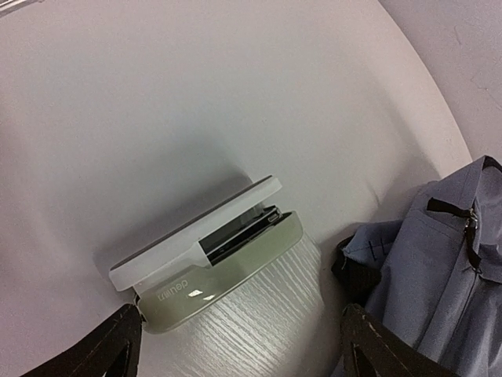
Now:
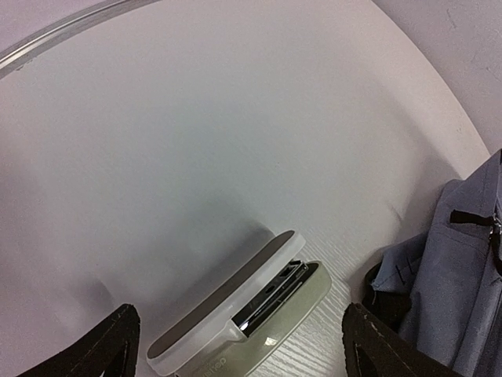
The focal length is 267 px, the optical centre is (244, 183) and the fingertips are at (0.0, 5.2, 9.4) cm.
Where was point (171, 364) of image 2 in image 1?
[130, 277]
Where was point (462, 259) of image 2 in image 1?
[436, 245]
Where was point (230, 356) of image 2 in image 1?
[192, 280]
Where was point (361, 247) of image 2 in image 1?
[336, 216]
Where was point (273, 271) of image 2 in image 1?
[245, 205]
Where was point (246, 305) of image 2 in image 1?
[215, 231]
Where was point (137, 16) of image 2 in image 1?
out of view
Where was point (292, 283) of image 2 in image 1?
[264, 227]
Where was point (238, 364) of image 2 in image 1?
[199, 289]
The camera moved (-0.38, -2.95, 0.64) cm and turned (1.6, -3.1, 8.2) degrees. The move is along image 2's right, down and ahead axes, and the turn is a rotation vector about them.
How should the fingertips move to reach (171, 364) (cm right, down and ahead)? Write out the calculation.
Same point in image 1: (130, 277)
Lens distortion: too large to triangulate
Estimated depth: about 9.1 cm
Right of the camera: about -3.0 cm
Down from the camera: about 7.5 cm
Offset = (right, down, depth) - fingertips = (-3.0, 7.5, 9.1) - (0.0, 5.2, 9.4) = (-3.0, 2.3, -0.3) cm
If I closed now, would that point be between the fingertips? no
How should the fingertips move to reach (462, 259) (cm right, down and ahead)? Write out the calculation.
Same point in image 1: (436, 245)
Lens distortion: too large to triangulate
Estimated depth: about 16.0 cm
Right of the camera: about 17.6 cm
Down from the camera: about 6.1 cm
Offset = (right, down, depth) - fingertips = (17.6, 6.1, 16.0) - (0.0, 5.2, 9.4) = (17.6, 0.9, 6.6) cm
If I closed now, would that point be between the fingertips? no
